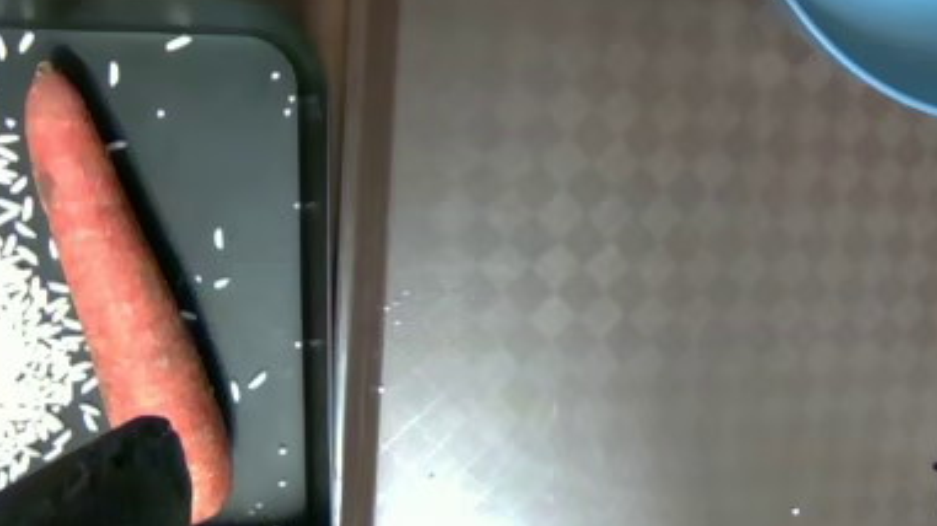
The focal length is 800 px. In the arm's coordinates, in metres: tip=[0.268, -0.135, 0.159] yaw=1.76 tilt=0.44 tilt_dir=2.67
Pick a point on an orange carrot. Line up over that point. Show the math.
Orange carrot: pixel (141, 345)
Going straight down, the gripper lands at: (412, 220)
Offset right in the picture ≈ -0.076 m
Offset up in the picture ≈ -0.028 m
Picture right, in the arm's axes = (cos(yaw), sin(yaw)) = (cos(1.76), sin(1.76)) = (-0.188, 0.982)
Picture up, in the arm's axes = (-sin(yaw), cos(yaw)) = (-0.982, -0.188)
Move = offset right × picture right + offset up × picture up = -0.076 × (-0.188, 0.982) + (-0.028) × (-0.982, -0.188) = (0.042, -0.069) m
Goal = tip + move = (0.268, -0.135) + (0.042, -0.069) = (0.310, -0.204) m
Length of the move = √(0.042² + (-0.069)²) = 0.081 m
Lined up to begin with (within 0.02 m)? 0.081 ≥ 0.02, so no
